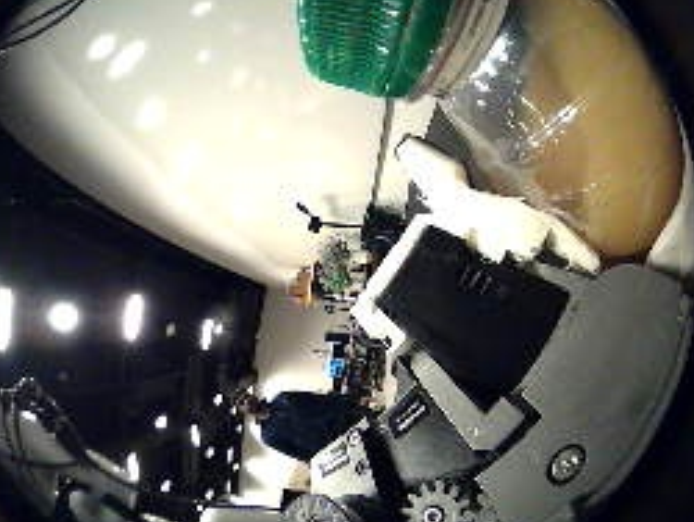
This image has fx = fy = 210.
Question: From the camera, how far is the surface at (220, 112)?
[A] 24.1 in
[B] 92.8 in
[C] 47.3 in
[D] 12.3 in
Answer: [A]

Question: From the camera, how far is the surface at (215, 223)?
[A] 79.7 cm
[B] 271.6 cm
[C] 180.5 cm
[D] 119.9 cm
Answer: [C]

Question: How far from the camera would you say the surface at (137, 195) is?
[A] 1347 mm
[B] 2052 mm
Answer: [A]

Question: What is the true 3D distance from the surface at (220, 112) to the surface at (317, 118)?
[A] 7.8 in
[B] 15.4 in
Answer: [B]

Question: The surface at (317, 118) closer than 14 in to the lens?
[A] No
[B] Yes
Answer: [A]

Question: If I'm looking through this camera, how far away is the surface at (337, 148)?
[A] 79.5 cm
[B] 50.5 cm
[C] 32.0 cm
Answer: [A]

